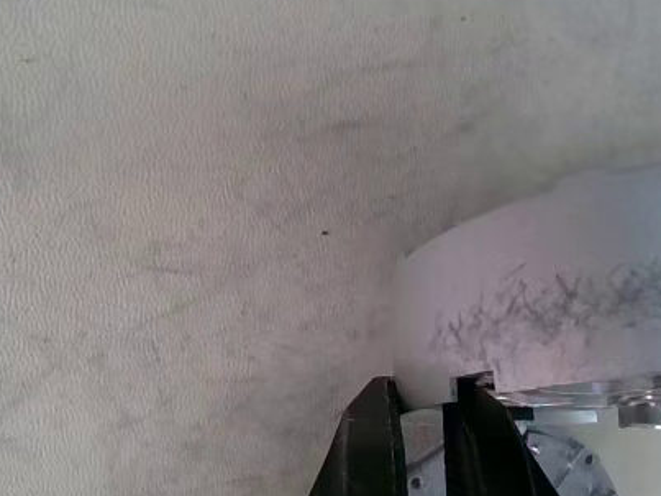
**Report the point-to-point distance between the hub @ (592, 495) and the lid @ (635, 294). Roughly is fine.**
That's roughly 8 cm.

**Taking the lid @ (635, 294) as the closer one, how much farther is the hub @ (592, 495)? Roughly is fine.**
6 cm more distance.

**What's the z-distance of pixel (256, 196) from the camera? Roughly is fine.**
Roughly 12 cm.

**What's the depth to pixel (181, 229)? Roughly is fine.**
12 cm.

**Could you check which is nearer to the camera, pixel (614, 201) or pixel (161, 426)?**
That's pixel (614, 201).

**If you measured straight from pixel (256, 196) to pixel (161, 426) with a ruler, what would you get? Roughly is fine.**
5 cm or so.

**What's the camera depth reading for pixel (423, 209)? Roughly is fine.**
14 cm from the camera.

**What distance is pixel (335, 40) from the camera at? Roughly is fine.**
The camera is 12 cm from pixel (335, 40).

